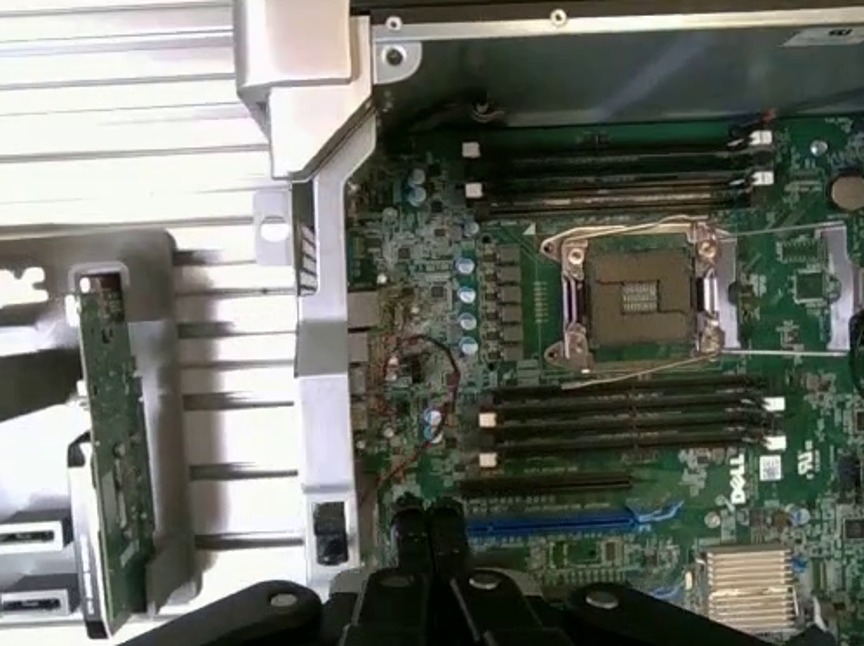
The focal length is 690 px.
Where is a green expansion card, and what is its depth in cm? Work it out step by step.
Location: (110, 478)
Opposite edges: (91, 274), (122, 622)
Span in pixels = sqrt((122 - 91)^2 + (622 - 274)^2) = 349 px
Physical span ≈ 16.3 cm
Distance from the camera = focal length * physical span / span in pixels = 690 * 16.3 / 349 = 32.2 cm
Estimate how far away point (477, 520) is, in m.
0.361
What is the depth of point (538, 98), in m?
0.314
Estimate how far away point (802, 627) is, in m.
0.360
